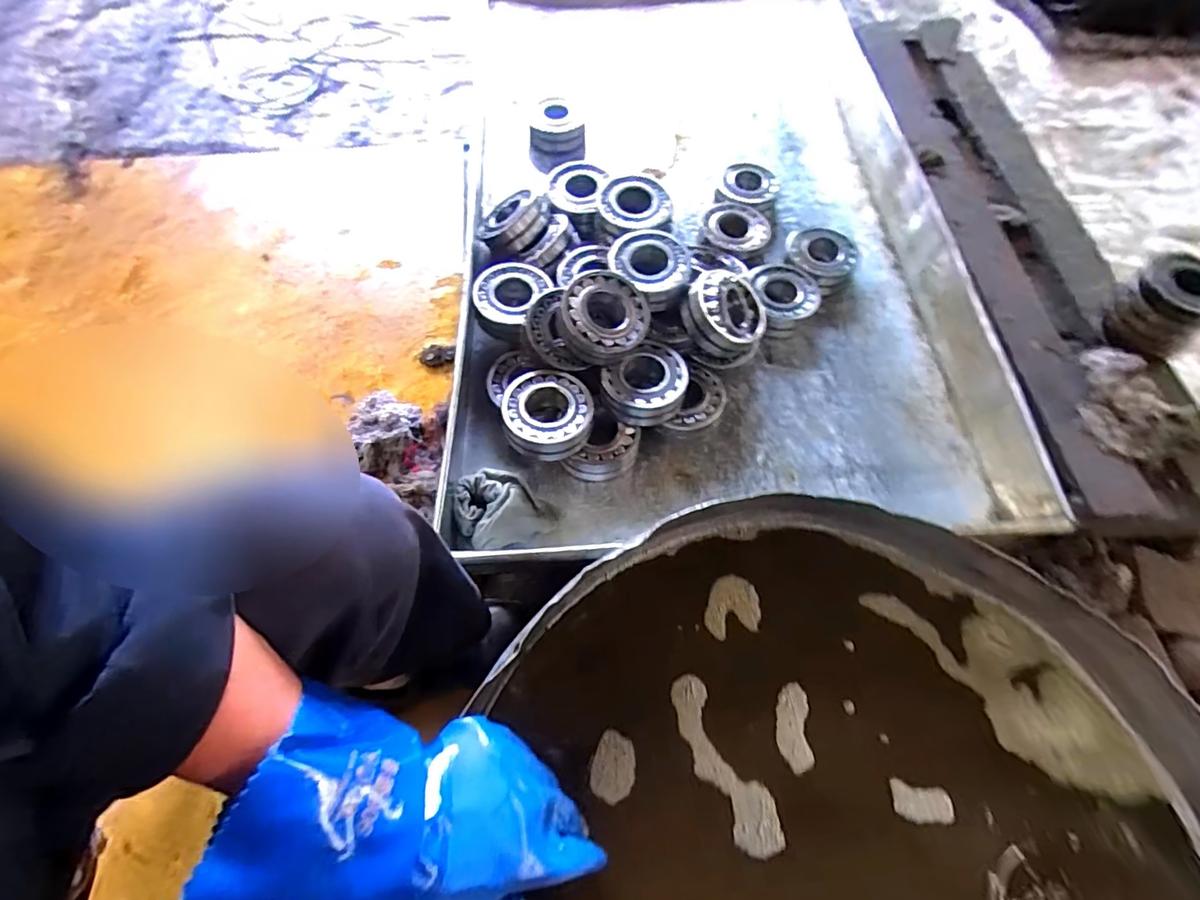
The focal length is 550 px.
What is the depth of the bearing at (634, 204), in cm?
77.0
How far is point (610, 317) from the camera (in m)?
0.670
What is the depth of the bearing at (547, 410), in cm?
68.2
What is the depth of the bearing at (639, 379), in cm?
71.2
